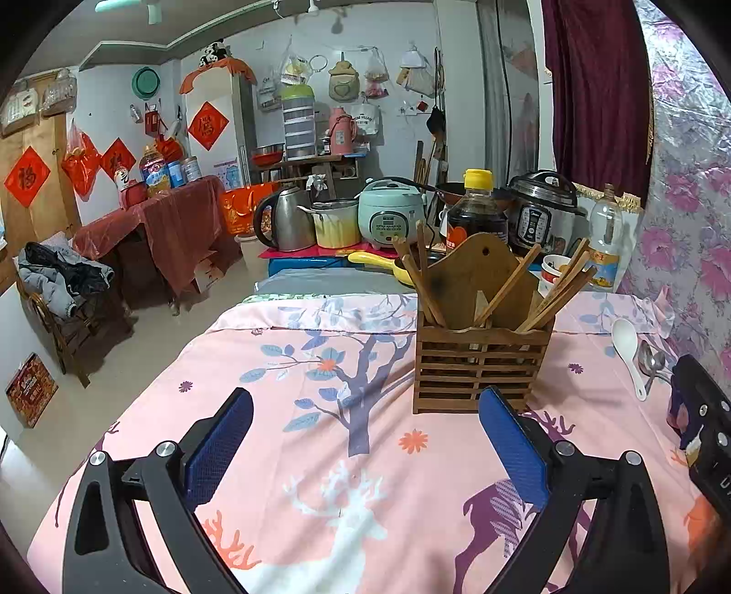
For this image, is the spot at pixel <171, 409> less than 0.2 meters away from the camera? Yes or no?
no
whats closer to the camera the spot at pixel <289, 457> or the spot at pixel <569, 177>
the spot at pixel <289, 457>
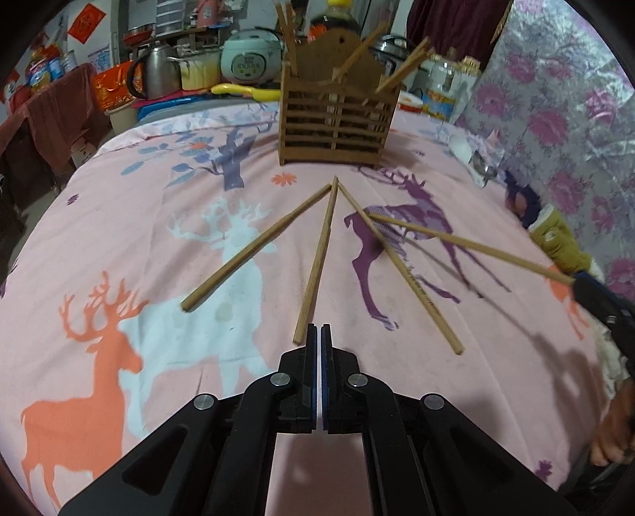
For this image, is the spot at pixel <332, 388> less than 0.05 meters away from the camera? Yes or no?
no
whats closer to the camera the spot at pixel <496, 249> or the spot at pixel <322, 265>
the spot at pixel <322, 265>
